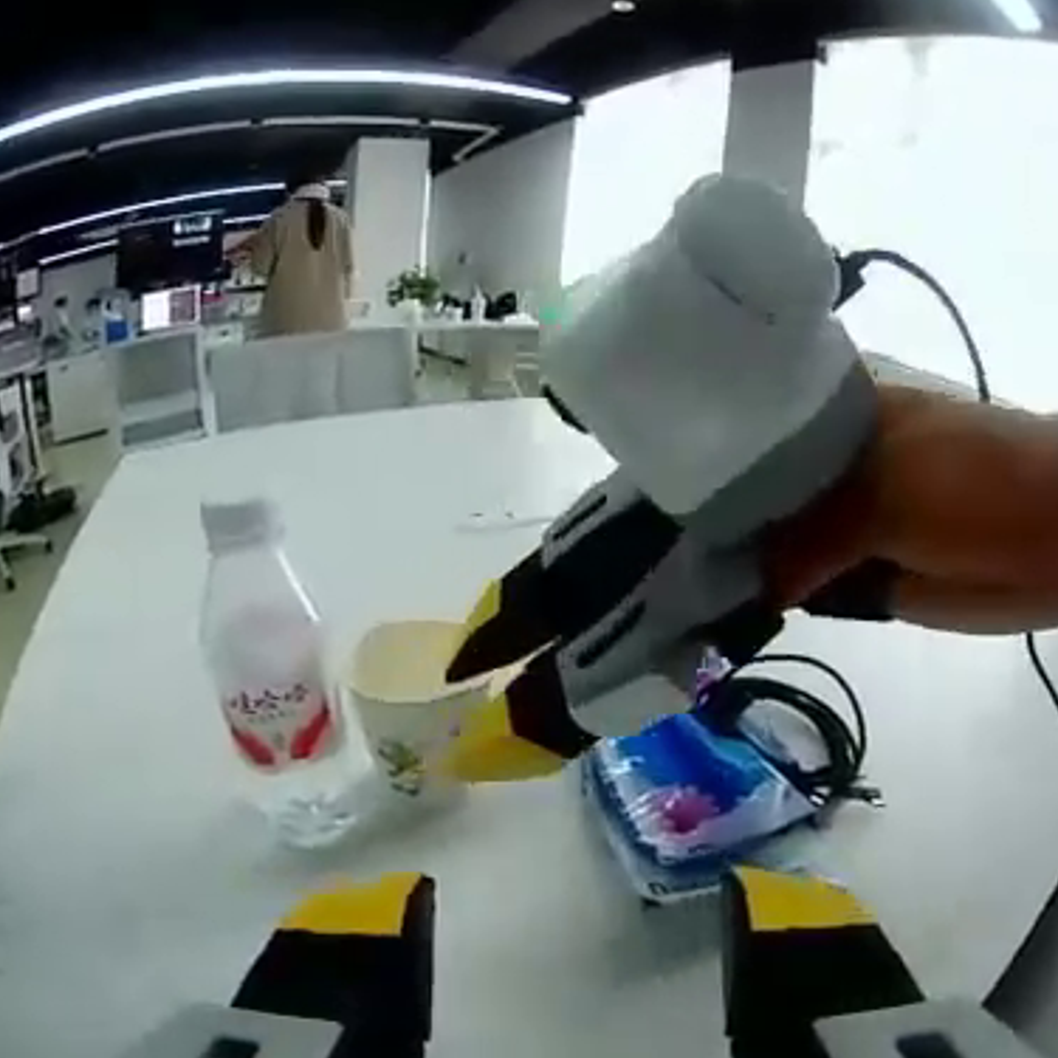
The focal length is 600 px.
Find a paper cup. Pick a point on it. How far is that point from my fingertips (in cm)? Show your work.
Where the fingertips would meet: at (567, 849), depth ≈ 12.4 cm
Paper cup: at (407, 709), depth ≈ 25.2 cm
Forward = object depth - fingertip depth = 25.2 - 12.4 = 12.8 cm
Right of the fingertips ≈ -7.3 cm
Down from the fingertips ≈ -1.1 cm
Straight-line distance = sqrt(forward^2 + right^2 + down^2) = sqrt(12.8^2 + (-7.3)^2 + (-1.1)^2) = 14.8 cm
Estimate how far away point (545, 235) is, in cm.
445.1
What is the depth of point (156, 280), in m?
2.24
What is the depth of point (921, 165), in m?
1.86
